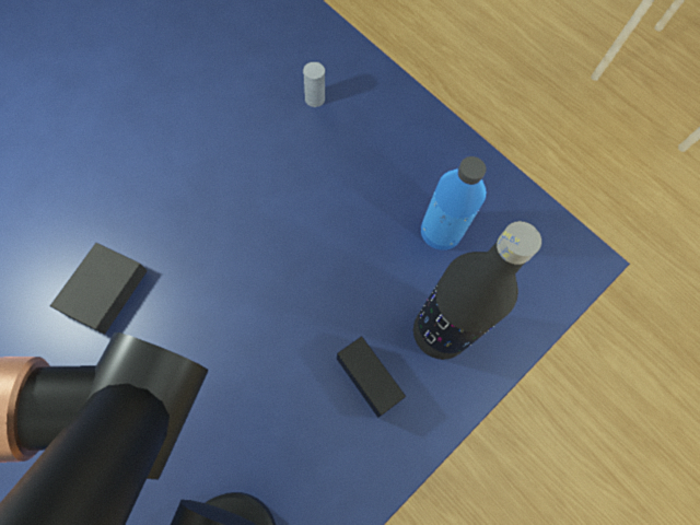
What's the z-distance of the block at [370, 376] from the camera in centimeters? Format: JSON
Answer:
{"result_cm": 60.9}
Tell me how far into the scene the cylinder at [314, 84] sits, measured from the camera. Answer in centimeters. Format: JSON
Answer:
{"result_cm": 75.6}
does the box at [100, 288] exceed 30 cm in distance from the camera
Format: JSON
Answer:
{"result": true}
